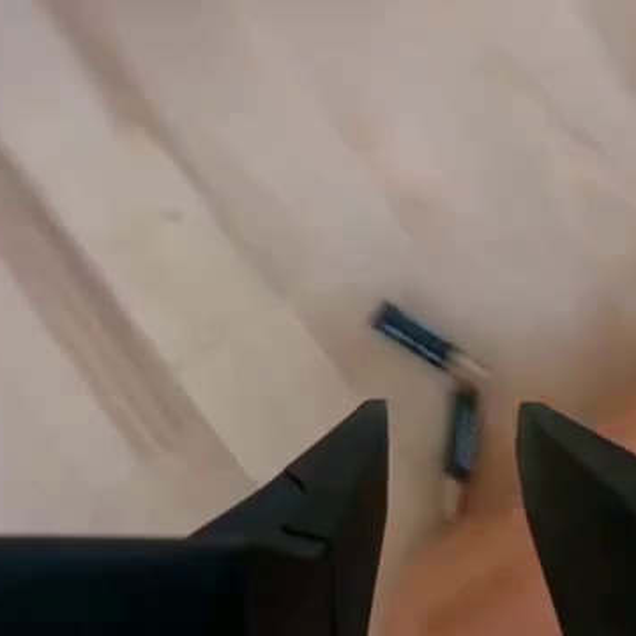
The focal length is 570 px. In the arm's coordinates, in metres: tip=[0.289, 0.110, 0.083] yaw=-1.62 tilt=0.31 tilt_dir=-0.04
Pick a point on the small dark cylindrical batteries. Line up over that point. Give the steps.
Small dark cylindrical batteries: pixel (426, 341)
Spot straight below the gripper: (434, 362)
Gap right in the picture: about -0.002 m
Gap up in the picture: about 0.007 m
Picture right, in the arm's axes = (cos(yaw), sin(yaw)) = (cos(-1.62), sin(-1.62)) = (-0.049, -0.999)
Picture up, in the arm's axes = (-sin(yaw), cos(yaw)) = (0.999, -0.049)
Move = gap right * picture right + gap up * picture up = -0.002 * (-0.049, -0.999) + 0.007 * (0.999, -0.049) = (0.007, 0.002) m
Target = tip + move = (0.289, 0.110) + (0.007, 0.002) = (0.296, 0.112) m
Length of the move = sqrt(0.007^2 + 0.002^2) = 0.007 m
Already lined up (within 0.02 m)? 0.007 < 0.02, so yes
